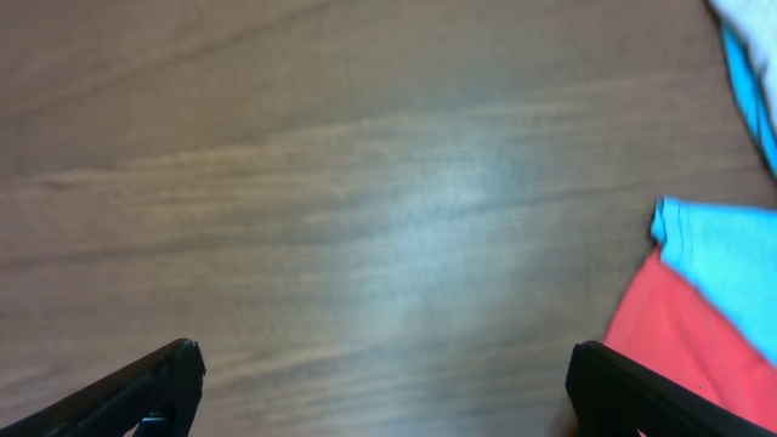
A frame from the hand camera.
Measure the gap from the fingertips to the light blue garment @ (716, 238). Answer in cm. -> 24.1
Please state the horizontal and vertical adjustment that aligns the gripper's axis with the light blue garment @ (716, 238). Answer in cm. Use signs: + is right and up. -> [19.6, -3.7]
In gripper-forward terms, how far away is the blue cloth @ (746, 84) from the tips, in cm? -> 18.9
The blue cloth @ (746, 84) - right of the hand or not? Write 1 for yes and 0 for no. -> 1
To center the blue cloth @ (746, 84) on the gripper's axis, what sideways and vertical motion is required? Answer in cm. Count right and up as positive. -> [22.7, 4.5]
